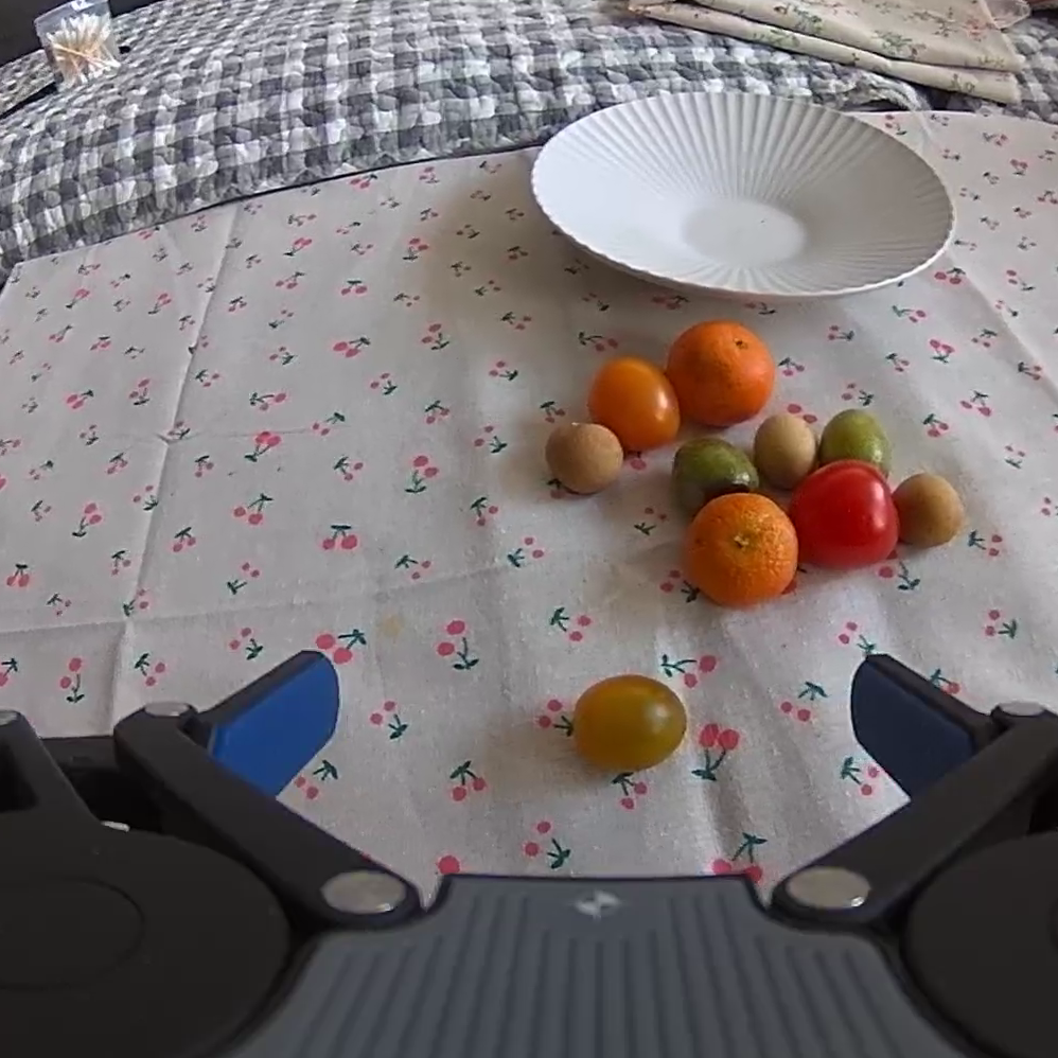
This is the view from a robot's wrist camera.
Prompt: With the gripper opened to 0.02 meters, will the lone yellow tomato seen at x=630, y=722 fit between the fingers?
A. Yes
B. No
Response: B

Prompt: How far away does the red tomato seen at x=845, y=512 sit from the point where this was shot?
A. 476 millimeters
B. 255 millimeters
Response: B

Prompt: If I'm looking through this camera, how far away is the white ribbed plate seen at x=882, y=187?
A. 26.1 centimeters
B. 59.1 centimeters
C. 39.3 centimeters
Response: C

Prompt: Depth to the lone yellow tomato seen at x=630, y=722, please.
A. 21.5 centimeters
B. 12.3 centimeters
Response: A

